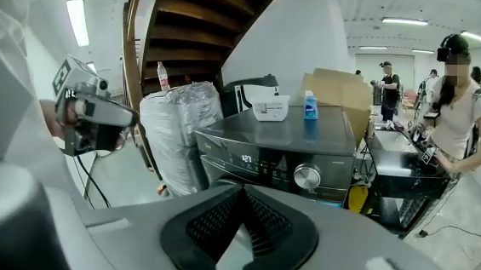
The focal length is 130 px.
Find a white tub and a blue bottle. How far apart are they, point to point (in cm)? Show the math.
White tub: pixel (271, 106), depth ≈ 51.3 cm
Blue bottle: pixel (311, 106), depth ≈ 46.8 cm
Difference across the image ≈ 15.3 cm
Depth difference = 51.3 - 46.8 = 4.5 cm
Straight-line distance = √(difference across the image² + depth difference²) = √(15.3² + 4.5²) = 15.9 cm
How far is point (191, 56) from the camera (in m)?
1.54
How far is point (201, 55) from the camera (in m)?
1.67
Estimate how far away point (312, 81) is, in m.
0.98
